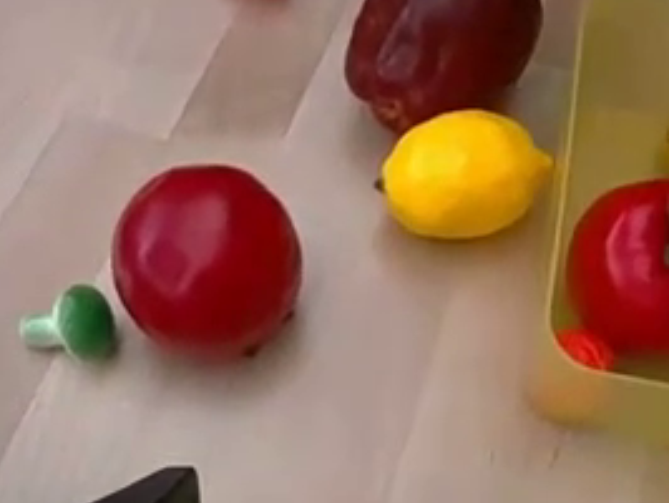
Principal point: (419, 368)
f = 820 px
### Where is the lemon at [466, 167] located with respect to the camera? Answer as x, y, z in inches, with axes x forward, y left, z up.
(12.6, -0.7, 3.1)

